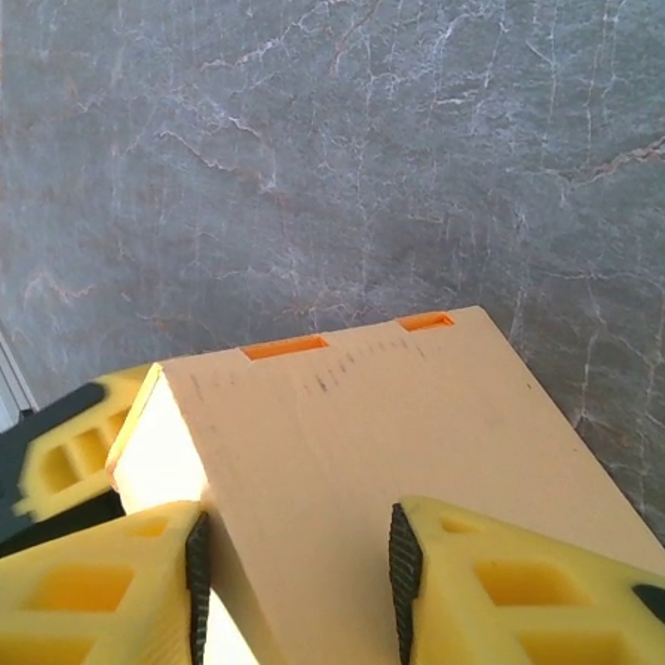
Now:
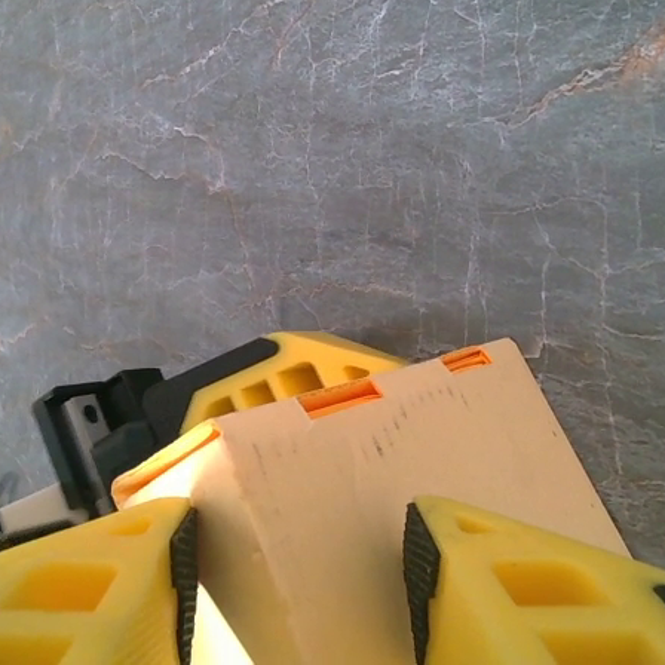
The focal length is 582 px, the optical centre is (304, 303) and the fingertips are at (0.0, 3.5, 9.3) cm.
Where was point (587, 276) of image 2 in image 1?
[636, 360]
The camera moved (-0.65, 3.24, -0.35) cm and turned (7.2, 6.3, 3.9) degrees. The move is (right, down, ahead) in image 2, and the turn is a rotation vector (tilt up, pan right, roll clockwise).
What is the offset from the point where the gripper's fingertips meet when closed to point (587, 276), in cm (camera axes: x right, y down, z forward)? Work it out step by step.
Same point in image 1: (636, 360)
Lens distortion: small
With the camera's turn undone = (636, 360) rotated by (-7.2, -6.3, -3.9) degrees = (566, 410)
Parallax in y = 410 - 276 = 134 px
Pixels from centre = 410 - 303 = 107 px
Depth = (focal length * move down - pixels from centre * move ahead) / parallax = (582 * 3.24 - 107 * (-0.35)) / 134 = (1885.68 - (-37.45)) / 134 = 1923.13 / 134 = 14.4 cm
Right of the camera = (x - centre x) * depth / focal length = (587 - 304) * 14.4 / 582 = 7.0 cm
Down from the camera = (y - centre y) * depth / focal length = (276 - 303) * 14.4 / 582 = -0.7 cm
Offset = (right, down, depth) - fingertips = (7.0, -0.7, 14.4) - (0.0, 3.5, 9.3) = (7.0, -4.2, 5.1) cm
Is that point where the fingertips would close? no
